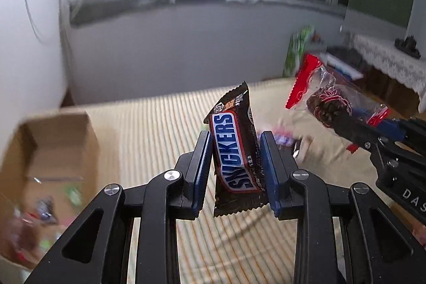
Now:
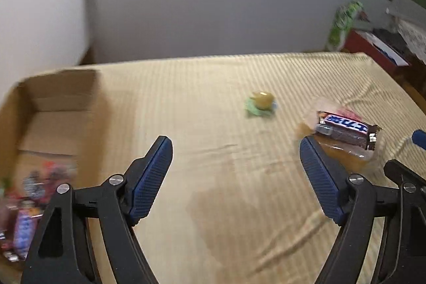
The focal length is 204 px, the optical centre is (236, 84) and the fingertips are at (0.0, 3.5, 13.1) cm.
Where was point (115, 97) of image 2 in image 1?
[100, 133]
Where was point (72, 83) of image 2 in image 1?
[65, 122]
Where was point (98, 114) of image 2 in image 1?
[91, 147]
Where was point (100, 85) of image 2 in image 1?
[90, 124]
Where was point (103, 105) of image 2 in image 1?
[93, 140]
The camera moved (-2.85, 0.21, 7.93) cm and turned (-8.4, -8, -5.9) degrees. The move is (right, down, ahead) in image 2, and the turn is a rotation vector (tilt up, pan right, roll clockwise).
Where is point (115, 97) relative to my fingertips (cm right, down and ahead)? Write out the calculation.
In image 1: (100, 133)
Lens distortion: too large to triangulate
Depth ≈ 25.5 cm
Right of the camera ≈ -17.3 cm
Down from the camera ≈ 1.8 cm
From the fingertips = (right, down, depth) - fingertips = (-17.3, 1.8, 25.5) - (0.0, 3.5, 13.1) = (-17.3, -1.7, 12.4) cm
Would closing now pinch that exact spot? no
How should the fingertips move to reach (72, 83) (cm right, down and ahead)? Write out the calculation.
In image 1: (65, 122)
Lens distortion: too large to triangulate
Depth ≈ 20.1 cm
Right of the camera ≈ -21.3 cm
Down from the camera ≈ -0.2 cm
From the fingertips = (right, down, depth) - fingertips = (-21.3, -0.2, 20.1) - (0.0, 3.5, 13.1) = (-21.3, -3.7, 7.0) cm
Would closing now pinch that exact spot? no
